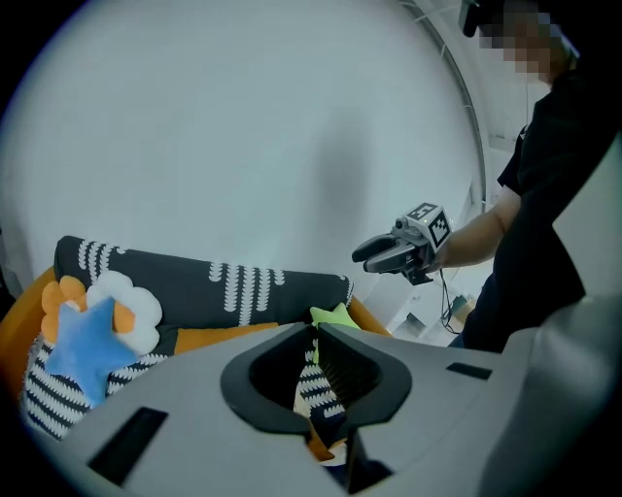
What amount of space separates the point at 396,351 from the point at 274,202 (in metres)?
0.568

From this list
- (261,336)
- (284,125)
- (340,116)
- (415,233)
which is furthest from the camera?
(340,116)

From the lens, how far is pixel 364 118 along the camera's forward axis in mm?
525

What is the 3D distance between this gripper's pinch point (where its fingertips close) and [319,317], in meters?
0.655

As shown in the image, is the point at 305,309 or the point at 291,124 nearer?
the point at 291,124

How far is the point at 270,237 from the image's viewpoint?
1.955 ft

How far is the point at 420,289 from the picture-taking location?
984mm

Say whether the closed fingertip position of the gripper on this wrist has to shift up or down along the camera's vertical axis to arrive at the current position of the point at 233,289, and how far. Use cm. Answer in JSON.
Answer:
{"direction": "down", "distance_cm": 10.8}

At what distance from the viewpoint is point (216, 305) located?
50.8cm

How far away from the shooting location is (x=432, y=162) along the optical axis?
0.861 m

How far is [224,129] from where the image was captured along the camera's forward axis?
35.6 cm

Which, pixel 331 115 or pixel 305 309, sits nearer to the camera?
pixel 331 115

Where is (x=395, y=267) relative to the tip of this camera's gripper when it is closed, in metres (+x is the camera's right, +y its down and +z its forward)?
(0.145, -0.021, 0.137)

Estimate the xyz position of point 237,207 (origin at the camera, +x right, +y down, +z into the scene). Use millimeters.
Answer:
(-269, -154, 489)

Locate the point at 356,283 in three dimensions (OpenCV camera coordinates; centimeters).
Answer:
(32.0, 24.9, 101.9)

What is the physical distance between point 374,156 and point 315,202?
40.3cm

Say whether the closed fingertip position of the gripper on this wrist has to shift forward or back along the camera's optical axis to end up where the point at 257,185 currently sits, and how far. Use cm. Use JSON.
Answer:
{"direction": "forward", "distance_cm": 37.7}

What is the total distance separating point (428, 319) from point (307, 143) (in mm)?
2377

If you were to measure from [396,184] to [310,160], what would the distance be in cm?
57.9

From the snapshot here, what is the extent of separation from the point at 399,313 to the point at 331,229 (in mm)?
899

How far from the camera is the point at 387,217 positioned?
86.7 centimetres

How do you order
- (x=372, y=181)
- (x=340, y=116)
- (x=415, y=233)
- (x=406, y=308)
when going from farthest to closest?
1. (x=406, y=308)
2. (x=372, y=181)
3. (x=340, y=116)
4. (x=415, y=233)

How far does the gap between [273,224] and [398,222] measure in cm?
45.3

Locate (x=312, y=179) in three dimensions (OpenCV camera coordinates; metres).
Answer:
(0.003, -0.288, 0.564)

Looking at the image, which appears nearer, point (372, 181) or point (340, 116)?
point (340, 116)

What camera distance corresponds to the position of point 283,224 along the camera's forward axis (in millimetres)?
597

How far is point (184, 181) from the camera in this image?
36.9 cm
